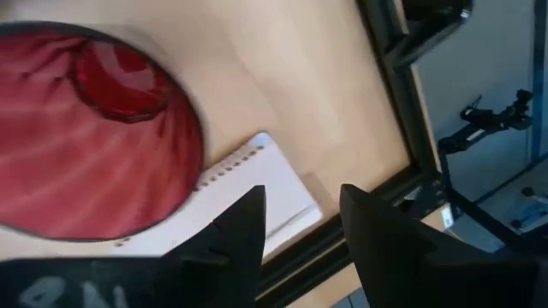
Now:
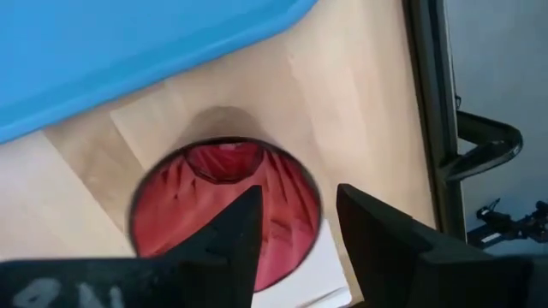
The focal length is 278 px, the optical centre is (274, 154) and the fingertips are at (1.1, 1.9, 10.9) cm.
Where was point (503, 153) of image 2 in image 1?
[453, 21]
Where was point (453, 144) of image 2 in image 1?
[396, 24]
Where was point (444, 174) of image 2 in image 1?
[391, 61]
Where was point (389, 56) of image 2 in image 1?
out of view
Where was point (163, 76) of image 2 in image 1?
out of view
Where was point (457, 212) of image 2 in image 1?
[413, 102]
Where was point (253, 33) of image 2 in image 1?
out of view
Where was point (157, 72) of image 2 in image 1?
out of view
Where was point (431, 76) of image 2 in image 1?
out of view
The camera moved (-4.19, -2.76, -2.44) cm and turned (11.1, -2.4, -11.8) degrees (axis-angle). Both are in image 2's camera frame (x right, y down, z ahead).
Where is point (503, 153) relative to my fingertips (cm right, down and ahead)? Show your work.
Match in image 1: (453, 21)
Lens distortion: small
Corrected for the turn = (453, 21) rotated by (-11.1, 2.4, 11.8) degrees = (476, 117)
Shift in y = 117 − 153 = -36 px
Pixels from centre = 117 − 154 = -37 px
Depth = (focal length × move down − pixels from centre × move ahead) ÷ shift = (278 × (-2.76) − (-37) × (-2.44)) ÷ (-36) = (-767.28 − 90.28) ÷ (-36) = -857.56 ÷ (-36) = 23.8 cm
Right of the camera ≈ 19.9 cm
Down from the camera ≈ -0.1 cm
Offset = (right, down, depth) − fingertips = (19.9, -0.1, 23.8) − (1.1, 1.9, 10.9) = (18.8, -2.0, 12.9) cm
Between the fingers? no
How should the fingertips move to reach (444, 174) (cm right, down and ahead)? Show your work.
Match in image 1: (391, 61)
Lens distortion: small
Corrected for the turn = (391, 61) rotated by (-11.1, 2.4, 11.8) degrees = (411, 143)
Shift in x = 411 − 444 = -33 px
Pixels from centre = 411 − 274 = 137 px
Depth = (focal length × move right − pixels from centre × move ahead) ÷ shift = (278 × (-4.19) − 137 × (-2.44)) ÷ (-33) = (-1164.82 − (-334.28)) ÷ (-33) = -830.54 ÷ (-33) = 25.2 cm
Right of the camera ≈ 15.6 cm
Down from the camera ≈ 1.8 cm
Offset = (right, down, depth) − fingertips = (15.6, 1.8, 25.2) − (1.1, 1.9, 10.9) = (14.5, -0.1, 14.3) cm
Between the fingers? no
